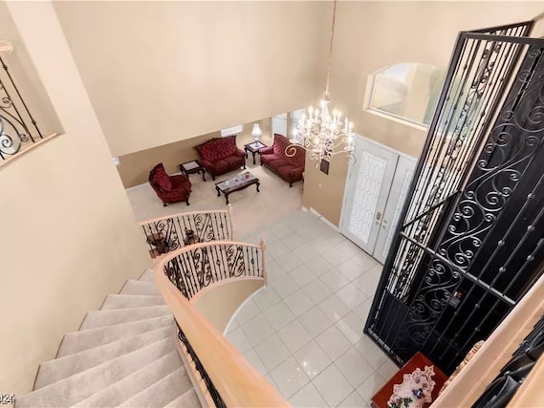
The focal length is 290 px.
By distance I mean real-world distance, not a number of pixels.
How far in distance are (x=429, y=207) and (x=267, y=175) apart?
670 centimetres

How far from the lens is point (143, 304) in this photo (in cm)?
361

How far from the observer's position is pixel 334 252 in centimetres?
597

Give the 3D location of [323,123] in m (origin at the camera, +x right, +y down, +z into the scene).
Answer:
(0.63, -0.97, 3.50)

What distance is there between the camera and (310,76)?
552 cm

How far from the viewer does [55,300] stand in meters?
2.95

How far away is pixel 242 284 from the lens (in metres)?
4.82

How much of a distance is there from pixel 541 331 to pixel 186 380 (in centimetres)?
237

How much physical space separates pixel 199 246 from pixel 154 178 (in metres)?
5.29

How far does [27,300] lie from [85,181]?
1.35m

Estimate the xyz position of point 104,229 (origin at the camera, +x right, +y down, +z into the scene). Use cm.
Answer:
(-216, 33, 368)

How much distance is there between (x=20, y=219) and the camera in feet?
8.29

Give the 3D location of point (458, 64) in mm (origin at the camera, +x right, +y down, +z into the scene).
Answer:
(1425, -1067, 2221)

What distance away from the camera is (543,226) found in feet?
8.95

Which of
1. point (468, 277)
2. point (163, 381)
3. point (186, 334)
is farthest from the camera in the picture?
point (468, 277)

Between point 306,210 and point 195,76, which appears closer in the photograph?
point 195,76

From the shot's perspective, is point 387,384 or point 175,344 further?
point 387,384

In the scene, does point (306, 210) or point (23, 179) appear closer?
point (23, 179)

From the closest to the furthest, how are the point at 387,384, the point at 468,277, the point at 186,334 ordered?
the point at 186,334, the point at 468,277, the point at 387,384

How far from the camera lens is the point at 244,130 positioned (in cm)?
1064

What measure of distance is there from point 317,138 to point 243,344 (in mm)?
3221

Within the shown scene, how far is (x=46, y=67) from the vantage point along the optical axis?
2.72 meters

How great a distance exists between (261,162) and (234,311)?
5867mm
